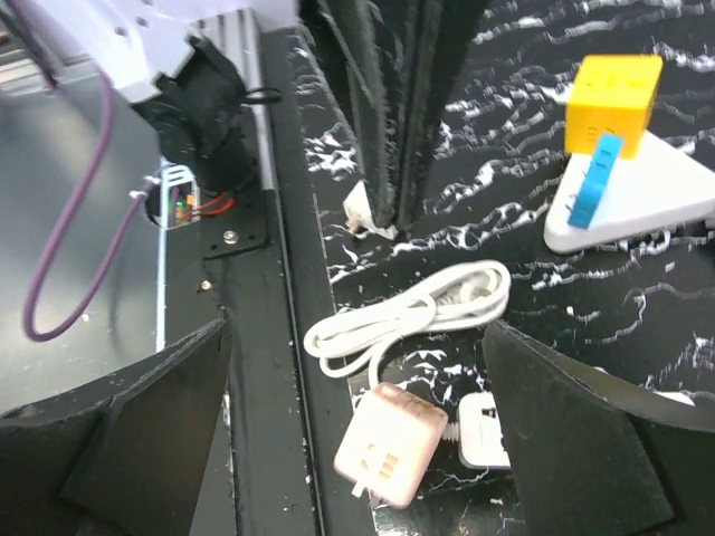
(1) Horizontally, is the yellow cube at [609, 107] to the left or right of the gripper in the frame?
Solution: right
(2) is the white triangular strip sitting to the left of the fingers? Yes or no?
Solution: no
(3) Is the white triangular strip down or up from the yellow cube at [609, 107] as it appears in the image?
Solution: down
